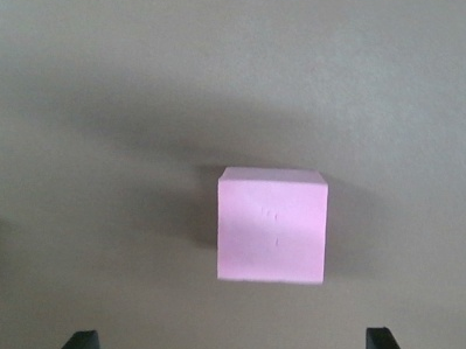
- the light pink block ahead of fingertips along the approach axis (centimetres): 10.3
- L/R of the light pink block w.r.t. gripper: right
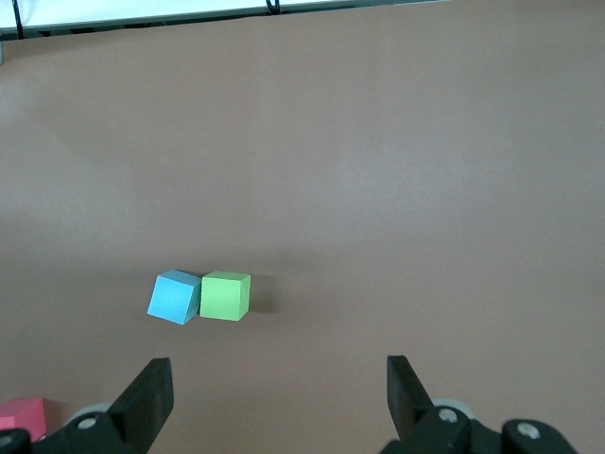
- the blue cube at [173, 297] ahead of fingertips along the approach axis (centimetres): 37.2
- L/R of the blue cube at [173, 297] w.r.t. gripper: left
